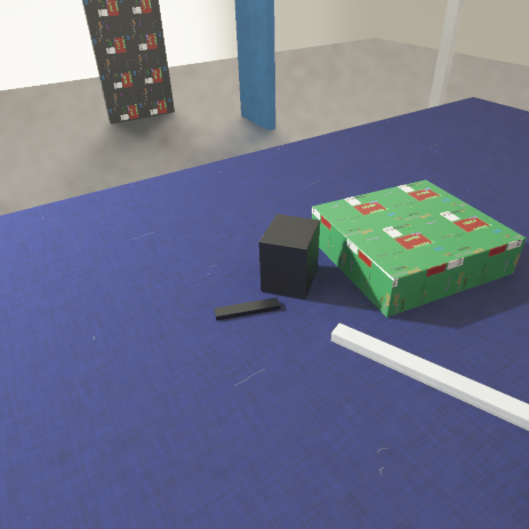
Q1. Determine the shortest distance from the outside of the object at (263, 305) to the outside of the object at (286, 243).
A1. 0.010m.

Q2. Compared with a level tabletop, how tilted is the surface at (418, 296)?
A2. 90°.

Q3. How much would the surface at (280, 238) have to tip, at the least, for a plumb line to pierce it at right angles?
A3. 1°.

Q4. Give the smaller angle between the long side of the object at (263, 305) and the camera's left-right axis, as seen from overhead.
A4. 13°.

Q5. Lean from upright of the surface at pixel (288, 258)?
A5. 0°.

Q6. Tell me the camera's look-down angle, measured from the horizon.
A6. 36°.

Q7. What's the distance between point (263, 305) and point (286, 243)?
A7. 0.070m.

